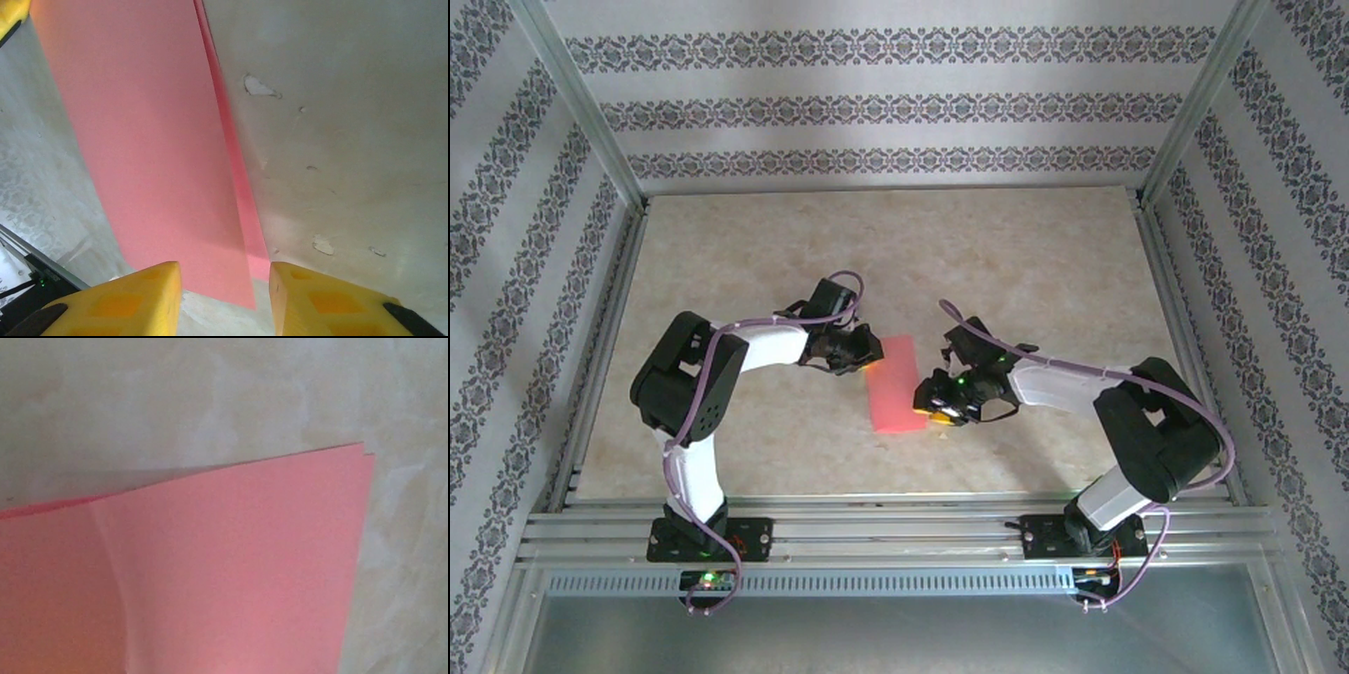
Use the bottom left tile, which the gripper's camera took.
I'm wondering how far the paper @ (218, 568) is from the surface at (125, 363).
Best guess: 2.0 inches.
I'm wondering how far the surface at (82, 611) is from the surface at (155, 602).
Best guess: 0.7 inches.
I'm wondering how far the surface at (348, 478) is from the surface at (188, 356).
Best guess: 2.4 inches.
I'm wondering how far the surface at (142, 648) is from the surface at (300, 567).
Best guess: 2.0 inches.
The surface at (125, 363) is how far from the camera?
Around 2.8 inches.
Depth estimate for the paper @ (218, 568), please.
About 4.2 inches from the camera.
Depth ordering question: the surface at (82, 611) in front of the surface at (348, 478) relative to the camera? (Y/N)
Y.
